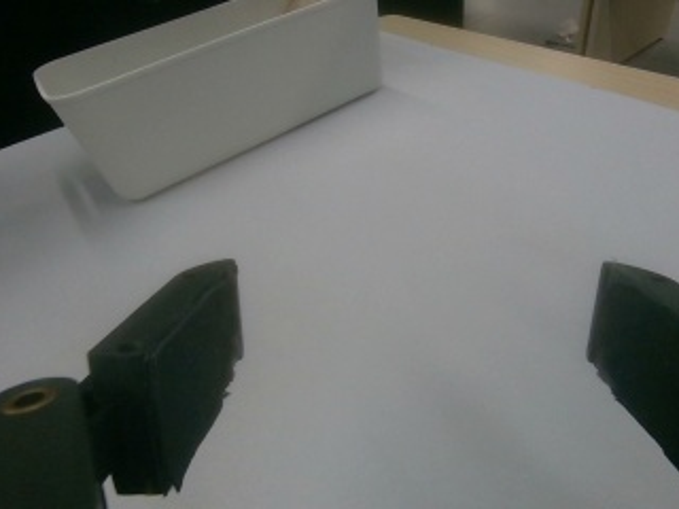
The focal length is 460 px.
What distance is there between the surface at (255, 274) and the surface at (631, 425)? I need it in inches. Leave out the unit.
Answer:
8.3
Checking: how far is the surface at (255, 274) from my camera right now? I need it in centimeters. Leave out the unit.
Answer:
29.0
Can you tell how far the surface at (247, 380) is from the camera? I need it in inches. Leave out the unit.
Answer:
9.2
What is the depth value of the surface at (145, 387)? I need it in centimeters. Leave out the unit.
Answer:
6.4
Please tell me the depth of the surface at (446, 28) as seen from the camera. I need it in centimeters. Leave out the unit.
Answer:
60.0
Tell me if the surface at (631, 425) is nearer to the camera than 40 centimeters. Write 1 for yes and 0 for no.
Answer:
1
